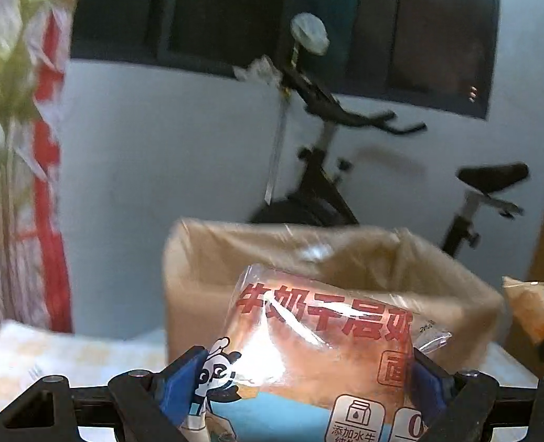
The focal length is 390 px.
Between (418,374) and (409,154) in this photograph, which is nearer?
(418,374)

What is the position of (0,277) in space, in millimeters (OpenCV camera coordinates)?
(-477, 84, 556)

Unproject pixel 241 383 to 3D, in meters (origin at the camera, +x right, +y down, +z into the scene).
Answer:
(-0.010, 0.051, 0.116)

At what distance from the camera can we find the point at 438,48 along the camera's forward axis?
1.43 m

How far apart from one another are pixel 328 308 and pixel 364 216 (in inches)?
60.52

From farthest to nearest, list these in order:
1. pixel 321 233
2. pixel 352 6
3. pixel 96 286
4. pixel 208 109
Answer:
pixel 352 6
pixel 208 109
pixel 96 286
pixel 321 233

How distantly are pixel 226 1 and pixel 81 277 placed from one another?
128.2cm

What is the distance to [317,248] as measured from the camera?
1.529 feet

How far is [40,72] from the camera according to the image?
60.6 centimetres

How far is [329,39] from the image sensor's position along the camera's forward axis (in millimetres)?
1791

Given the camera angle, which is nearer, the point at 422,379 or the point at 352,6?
the point at 422,379

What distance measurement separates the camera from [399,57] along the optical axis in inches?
61.66

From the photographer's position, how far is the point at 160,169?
1.32 metres

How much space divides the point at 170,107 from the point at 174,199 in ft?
1.08

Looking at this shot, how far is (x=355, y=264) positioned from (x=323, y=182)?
96.5cm

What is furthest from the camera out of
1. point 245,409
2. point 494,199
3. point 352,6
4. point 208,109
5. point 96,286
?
point 352,6

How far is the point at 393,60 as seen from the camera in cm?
159.1

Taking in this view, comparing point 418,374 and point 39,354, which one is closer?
point 418,374

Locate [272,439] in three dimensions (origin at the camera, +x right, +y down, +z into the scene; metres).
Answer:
(-0.001, 0.066, 0.106)

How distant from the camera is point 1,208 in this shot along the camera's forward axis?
55.0 centimetres

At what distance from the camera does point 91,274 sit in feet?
3.78

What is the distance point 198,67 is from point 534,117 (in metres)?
1.29

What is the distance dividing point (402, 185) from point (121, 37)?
47.88 inches
